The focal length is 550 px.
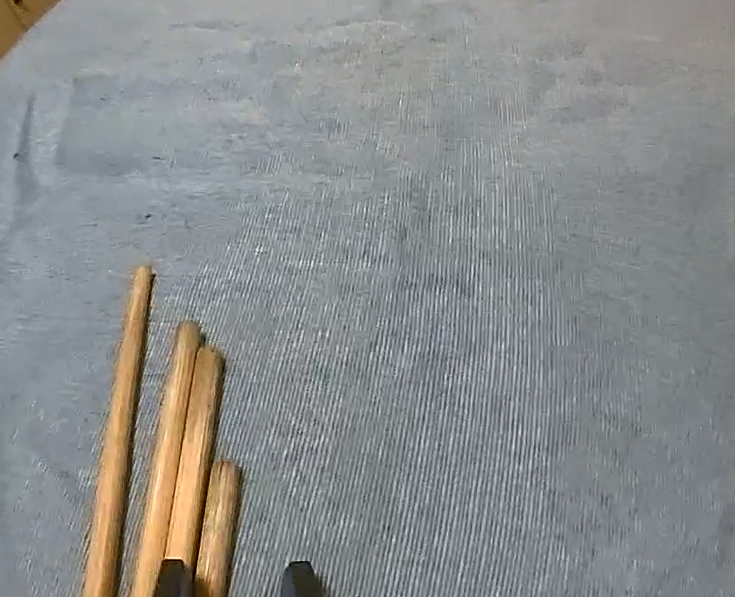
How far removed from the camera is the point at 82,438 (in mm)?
137

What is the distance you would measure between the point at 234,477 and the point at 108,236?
0.11 metres

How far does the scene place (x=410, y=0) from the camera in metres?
0.27

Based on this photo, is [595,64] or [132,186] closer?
[132,186]

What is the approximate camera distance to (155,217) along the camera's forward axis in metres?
0.19

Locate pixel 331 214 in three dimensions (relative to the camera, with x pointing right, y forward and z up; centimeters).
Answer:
(-1.1, 17.8, 2.7)

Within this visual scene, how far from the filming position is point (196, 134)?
213mm

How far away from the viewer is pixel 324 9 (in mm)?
273

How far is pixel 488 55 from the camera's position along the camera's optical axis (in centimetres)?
23.3

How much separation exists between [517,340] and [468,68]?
13.7 centimetres

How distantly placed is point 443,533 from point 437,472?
0.01 metres

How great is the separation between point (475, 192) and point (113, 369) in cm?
12.8

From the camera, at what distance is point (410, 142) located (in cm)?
19.7

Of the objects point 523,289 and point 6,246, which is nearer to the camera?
point 523,289

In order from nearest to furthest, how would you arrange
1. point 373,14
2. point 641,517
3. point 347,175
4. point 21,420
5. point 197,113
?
point 641,517 < point 21,420 < point 347,175 < point 197,113 < point 373,14

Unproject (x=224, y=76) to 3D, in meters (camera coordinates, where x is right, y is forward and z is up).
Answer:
(-0.060, 0.240, 0.107)

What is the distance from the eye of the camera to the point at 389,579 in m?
0.11

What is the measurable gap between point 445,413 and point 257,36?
220 mm

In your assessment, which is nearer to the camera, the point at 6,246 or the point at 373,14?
the point at 6,246

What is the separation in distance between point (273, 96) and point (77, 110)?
0.11m

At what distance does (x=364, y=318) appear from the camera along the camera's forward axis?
0.15 m

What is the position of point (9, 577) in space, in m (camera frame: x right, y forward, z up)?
(-0.097, 0.112, -0.074)

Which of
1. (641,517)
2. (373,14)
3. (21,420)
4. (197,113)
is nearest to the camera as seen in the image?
(641,517)
